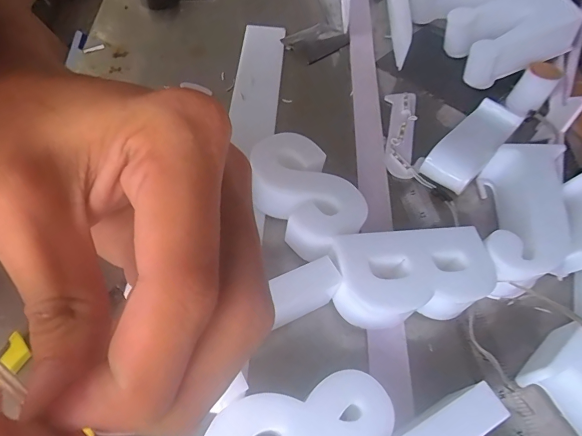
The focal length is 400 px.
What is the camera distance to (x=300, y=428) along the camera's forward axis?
0.742ft

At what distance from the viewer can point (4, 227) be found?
8.9cm

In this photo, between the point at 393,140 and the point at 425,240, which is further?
the point at 393,140

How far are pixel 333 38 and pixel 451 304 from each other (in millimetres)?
380

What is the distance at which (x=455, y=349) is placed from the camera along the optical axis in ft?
1.006

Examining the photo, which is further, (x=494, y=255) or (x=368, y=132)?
(x=368, y=132)

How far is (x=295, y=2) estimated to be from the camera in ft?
1.933

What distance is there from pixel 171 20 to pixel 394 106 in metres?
0.327

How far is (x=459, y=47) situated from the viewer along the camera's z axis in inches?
20.24

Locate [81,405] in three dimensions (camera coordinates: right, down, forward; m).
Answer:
(-0.041, 0.037, 0.075)

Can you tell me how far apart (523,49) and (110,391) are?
2.187 feet

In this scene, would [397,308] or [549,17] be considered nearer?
[397,308]

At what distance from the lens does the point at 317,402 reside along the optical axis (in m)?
0.235

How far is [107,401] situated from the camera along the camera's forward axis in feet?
0.243

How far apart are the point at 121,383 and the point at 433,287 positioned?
247 mm

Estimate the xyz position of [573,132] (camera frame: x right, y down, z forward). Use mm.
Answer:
(277, -85, 419)

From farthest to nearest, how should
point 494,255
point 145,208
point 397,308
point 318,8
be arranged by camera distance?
1. point 318,8
2. point 494,255
3. point 397,308
4. point 145,208

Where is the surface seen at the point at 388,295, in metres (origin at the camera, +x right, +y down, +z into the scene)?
(0.066, 0.053, 0.279)

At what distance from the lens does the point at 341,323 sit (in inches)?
12.19

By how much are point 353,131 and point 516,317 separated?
229 mm

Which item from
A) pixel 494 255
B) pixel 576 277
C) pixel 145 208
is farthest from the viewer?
pixel 576 277

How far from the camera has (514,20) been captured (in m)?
0.580

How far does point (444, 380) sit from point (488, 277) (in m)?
0.078
